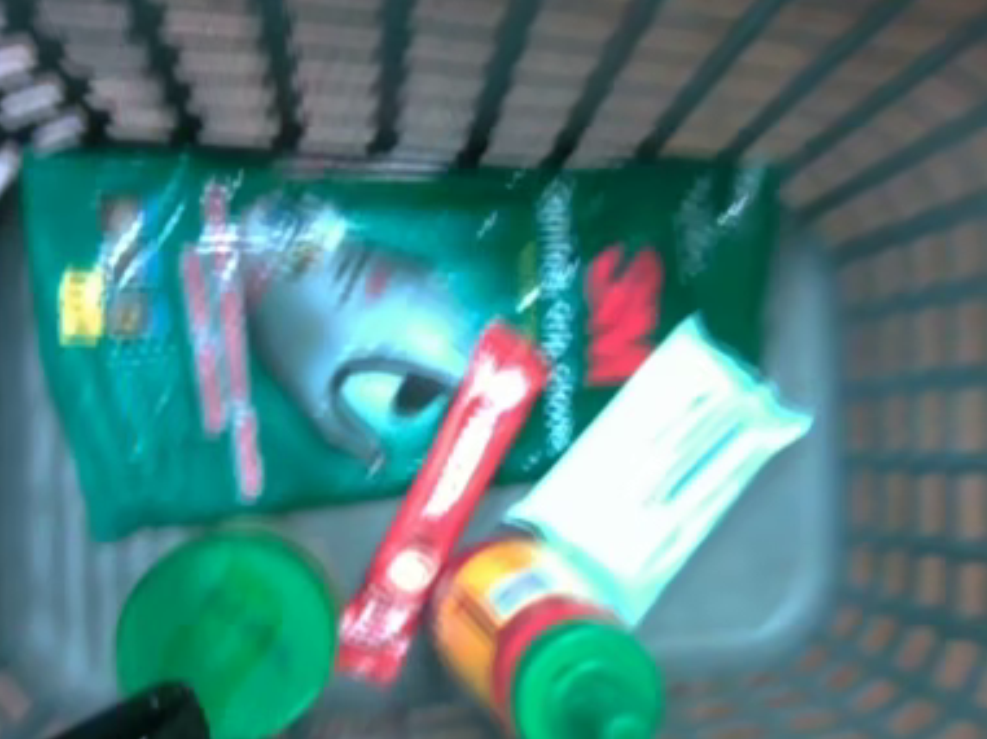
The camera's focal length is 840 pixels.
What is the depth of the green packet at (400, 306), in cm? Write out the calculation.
Real size ≈ 12.3 cm
Opposite edges: (400, 180), (400, 491)
Apparent size = 491 - 180 = 311 px
Depth = focal length · real size / apparent size = 840 · 12.3 / 311 = 33.2 cm
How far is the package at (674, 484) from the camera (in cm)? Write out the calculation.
Real size ≈ 7.0 cm
Opposite edges: (599, 416), (716, 522)
Apparent size = √((716 - 599)² + (522 - 416)²) = 158 px
Depth = focal length · real size / apparent size = 840 · 7.0 / 158 = 37.2 cm
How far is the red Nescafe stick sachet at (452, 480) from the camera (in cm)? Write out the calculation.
Real size ≈ 15.6 cm
Opposite edges: (355, 675), (524, 337)
Apparent size = √((524 - 355)² + (675 - 337)²) = 378 px
Depth = focal length · real size / apparent size = 840 · 15.6 / 378 = 34.7 cm
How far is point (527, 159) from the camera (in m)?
0.34
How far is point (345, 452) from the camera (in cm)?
33.4
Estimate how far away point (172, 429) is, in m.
0.31
